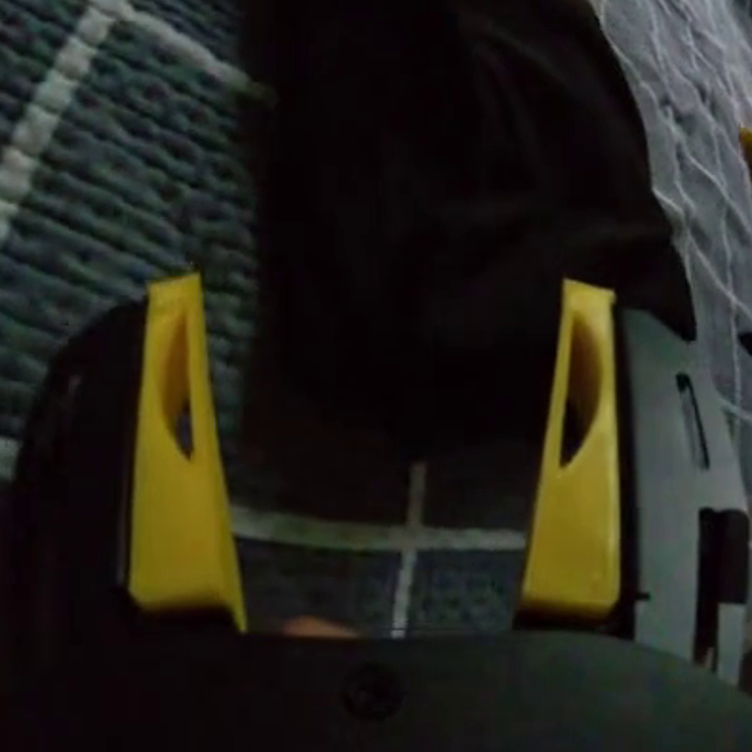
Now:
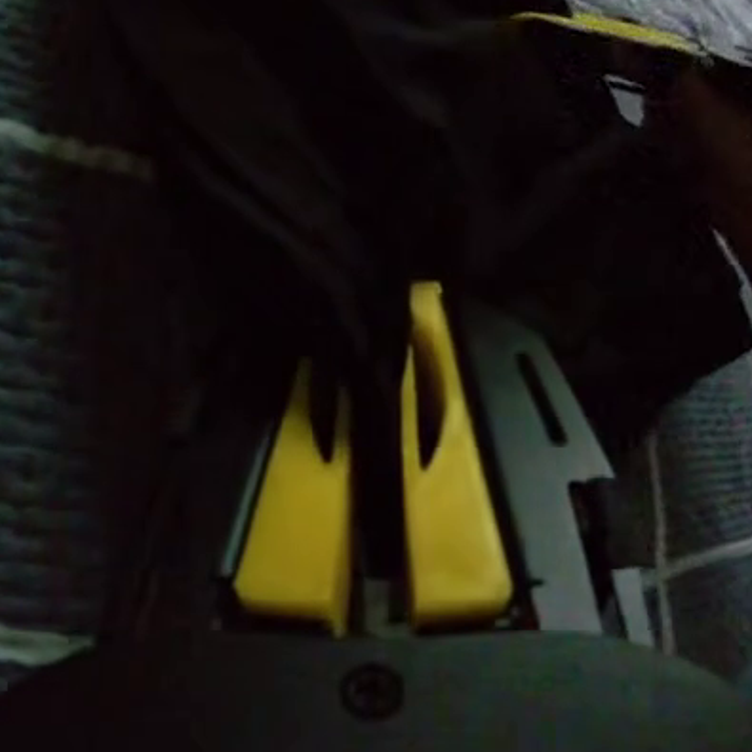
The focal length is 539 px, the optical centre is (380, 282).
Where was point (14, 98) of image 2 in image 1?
[193, 19]
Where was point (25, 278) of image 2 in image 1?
[194, 181]
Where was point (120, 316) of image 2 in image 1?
[268, 232]
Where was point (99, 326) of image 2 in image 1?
[251, 236]
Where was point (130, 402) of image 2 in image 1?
[268, 304]
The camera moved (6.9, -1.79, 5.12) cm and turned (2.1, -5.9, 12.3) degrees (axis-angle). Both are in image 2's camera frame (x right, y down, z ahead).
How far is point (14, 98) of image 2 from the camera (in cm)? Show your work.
Match in image 1: (193, 19)
Lens distortion: too large to triangulate
Depth by eye ≈ 19.2 cm
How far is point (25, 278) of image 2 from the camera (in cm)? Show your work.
Match in image 1: (194, 181)
Lens distortion: too large to triangulate
Depth by eye ≈ 17.3 cm
